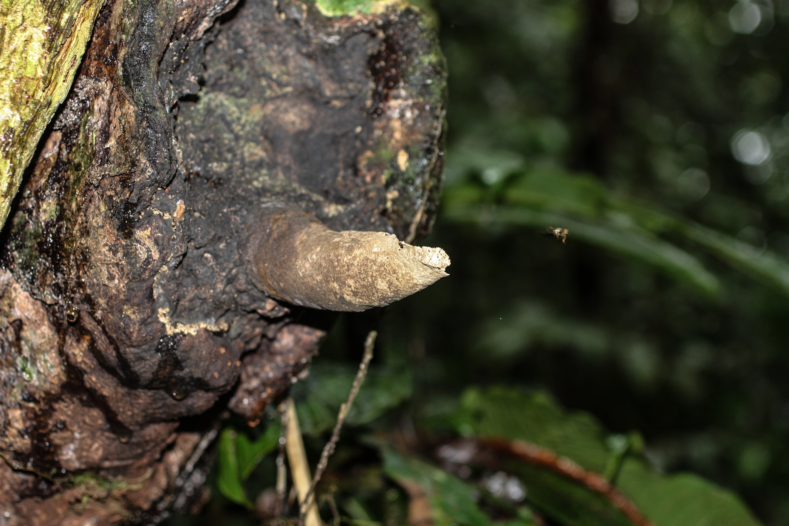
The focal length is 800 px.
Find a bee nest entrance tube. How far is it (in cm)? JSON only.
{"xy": [336, 263], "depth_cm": 26.9}
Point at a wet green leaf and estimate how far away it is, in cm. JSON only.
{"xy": [230, 469], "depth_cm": 41.7}
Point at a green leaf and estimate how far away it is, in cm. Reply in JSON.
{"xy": [603, 240], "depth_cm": 50.5}
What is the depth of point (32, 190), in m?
0.298
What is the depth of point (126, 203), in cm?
28.1
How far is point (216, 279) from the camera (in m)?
0.309
